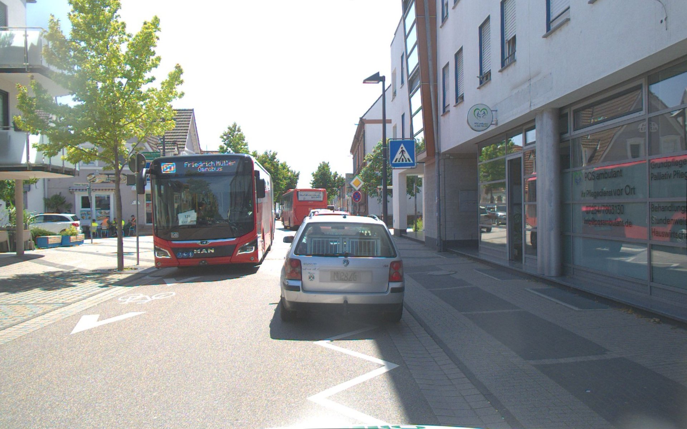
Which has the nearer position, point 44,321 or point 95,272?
point 44,321

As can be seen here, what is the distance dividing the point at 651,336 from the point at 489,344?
179 centimetres

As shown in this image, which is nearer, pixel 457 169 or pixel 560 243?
pixel 560 243

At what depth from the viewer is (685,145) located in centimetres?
800

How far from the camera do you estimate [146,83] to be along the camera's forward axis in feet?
51.9

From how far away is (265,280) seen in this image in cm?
1286

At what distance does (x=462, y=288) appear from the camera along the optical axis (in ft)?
36.4

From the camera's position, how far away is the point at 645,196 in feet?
26.8

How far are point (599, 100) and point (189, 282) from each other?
8.92 metres

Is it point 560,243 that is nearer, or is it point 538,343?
point 538,343

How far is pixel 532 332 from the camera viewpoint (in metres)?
7.08

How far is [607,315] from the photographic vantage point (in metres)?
7.79

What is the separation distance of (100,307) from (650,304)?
27.9 feet

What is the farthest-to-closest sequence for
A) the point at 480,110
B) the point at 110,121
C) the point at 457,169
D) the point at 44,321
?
the point at 457,169, the point at 110,121, the point at 480,110, the point at 44,321

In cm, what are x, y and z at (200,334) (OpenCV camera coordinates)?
(-190, 150, 737)

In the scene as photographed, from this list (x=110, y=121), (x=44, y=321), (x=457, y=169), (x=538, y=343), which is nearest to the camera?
(x=538, y=343)

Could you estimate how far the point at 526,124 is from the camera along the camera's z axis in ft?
42.2

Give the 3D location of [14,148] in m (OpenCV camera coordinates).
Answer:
(-10.48, -1.85, 18.11)

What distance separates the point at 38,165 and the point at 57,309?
10.4 meters

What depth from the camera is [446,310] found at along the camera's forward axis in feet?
28.9

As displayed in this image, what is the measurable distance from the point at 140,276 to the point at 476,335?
10.1 meters

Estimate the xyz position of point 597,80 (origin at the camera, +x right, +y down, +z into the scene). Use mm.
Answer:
(3677, -1839, 8552)

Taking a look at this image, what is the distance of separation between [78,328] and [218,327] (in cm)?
204
